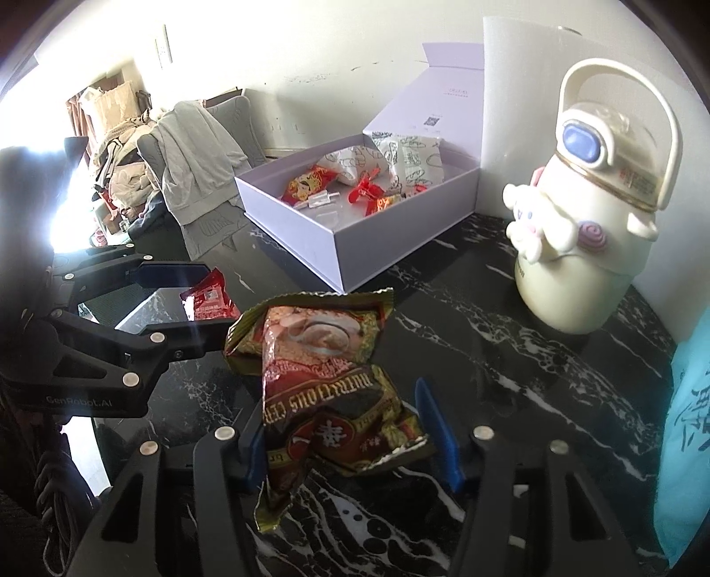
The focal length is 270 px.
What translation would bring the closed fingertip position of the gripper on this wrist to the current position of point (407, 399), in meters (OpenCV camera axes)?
(0.032, 0.019, 0.027)

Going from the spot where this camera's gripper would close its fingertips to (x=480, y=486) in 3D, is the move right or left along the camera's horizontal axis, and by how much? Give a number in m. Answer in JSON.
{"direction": "right", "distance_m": 0.031}

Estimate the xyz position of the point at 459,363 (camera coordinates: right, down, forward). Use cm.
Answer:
(7.0, 3.6, 16.7)

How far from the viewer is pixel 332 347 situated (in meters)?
0.102

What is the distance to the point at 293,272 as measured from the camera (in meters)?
0.245

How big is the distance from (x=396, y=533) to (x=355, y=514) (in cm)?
2.4

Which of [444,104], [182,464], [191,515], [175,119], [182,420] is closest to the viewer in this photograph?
[182,464]

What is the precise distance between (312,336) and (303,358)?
0.034 feet

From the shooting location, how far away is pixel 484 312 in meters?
0.191

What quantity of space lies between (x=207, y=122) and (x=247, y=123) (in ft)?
0.522

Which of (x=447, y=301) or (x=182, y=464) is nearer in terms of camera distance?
(x=182, y=464)

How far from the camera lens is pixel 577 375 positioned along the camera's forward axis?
5.62 inches

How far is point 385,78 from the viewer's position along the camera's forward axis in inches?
19.45

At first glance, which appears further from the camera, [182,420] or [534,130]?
[534,130]

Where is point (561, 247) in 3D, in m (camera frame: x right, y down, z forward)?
(0.105, -0.030, 0.105)

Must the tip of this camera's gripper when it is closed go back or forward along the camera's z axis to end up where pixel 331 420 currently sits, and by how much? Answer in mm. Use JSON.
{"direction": "back", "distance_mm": 44}

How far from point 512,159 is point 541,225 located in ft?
0.518

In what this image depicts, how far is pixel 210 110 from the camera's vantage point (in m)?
0.677

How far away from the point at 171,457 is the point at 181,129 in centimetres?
96.1

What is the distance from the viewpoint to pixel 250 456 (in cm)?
6.8

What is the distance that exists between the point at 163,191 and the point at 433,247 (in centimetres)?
79.7

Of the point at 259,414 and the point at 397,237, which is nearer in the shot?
the point at 259,414

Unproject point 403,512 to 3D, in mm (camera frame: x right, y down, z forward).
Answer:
(26, 107, 112)

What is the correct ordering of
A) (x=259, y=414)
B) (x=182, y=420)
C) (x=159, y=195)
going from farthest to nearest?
(x=159, y=195), (x=182, y=420), (x=259, y=414)

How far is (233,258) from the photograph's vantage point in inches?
10.86

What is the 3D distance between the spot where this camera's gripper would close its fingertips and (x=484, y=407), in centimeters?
8.4

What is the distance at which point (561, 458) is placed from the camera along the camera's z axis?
0.176ft
